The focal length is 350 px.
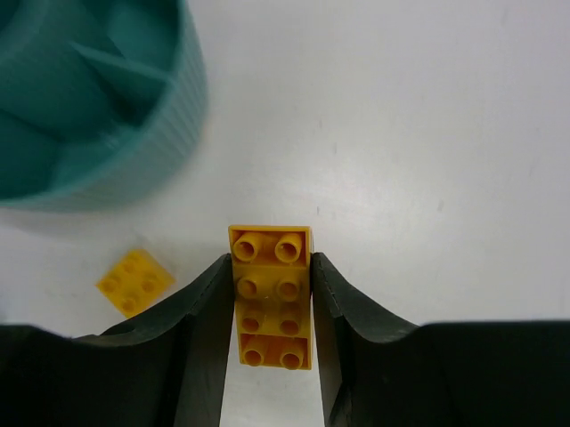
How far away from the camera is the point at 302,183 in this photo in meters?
0.237

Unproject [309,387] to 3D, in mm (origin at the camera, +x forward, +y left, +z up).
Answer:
(230, -15, -113)

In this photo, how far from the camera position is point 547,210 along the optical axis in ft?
0.812

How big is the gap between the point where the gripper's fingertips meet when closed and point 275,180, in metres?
0.097

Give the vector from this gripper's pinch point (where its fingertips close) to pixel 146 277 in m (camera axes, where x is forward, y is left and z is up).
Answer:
(0.060, 0.079, -0.017)

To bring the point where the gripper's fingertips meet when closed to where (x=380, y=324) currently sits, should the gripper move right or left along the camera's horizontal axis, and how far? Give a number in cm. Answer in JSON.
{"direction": "right", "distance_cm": 2.5}

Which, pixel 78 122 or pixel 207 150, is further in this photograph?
pixel 207 150

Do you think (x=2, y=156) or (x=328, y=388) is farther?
(x=2, y=156)

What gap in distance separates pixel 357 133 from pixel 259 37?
0.311 ft

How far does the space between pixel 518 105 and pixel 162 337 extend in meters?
0.285

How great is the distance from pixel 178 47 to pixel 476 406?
0.508 feet

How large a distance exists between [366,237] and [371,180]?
0.039 m

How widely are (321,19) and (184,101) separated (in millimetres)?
137

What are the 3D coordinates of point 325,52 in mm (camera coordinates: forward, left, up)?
(244, -27, 114)

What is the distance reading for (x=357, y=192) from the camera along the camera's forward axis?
0.239m

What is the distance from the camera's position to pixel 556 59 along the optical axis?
25.5 centimetres

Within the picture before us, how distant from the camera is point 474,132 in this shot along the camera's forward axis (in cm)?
24.7

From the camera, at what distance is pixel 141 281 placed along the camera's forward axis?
0.209 meters

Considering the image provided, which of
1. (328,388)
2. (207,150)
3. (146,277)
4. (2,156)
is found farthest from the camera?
(207,150)

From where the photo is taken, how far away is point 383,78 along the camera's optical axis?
245 millimetres

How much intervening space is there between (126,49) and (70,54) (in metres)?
0.090

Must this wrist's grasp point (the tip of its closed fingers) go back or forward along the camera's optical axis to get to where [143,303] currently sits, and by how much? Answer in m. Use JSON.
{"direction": "forward", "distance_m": 0.060}

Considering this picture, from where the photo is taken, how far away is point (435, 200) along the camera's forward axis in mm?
243

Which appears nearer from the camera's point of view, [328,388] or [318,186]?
[328,388]

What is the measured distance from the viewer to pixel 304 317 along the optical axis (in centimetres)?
13.9

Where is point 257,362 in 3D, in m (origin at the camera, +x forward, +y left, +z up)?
(0.145, 0.012, -0.060)

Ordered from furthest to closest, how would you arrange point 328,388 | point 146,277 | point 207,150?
point 207,150 → point 146,277 → point 328,388
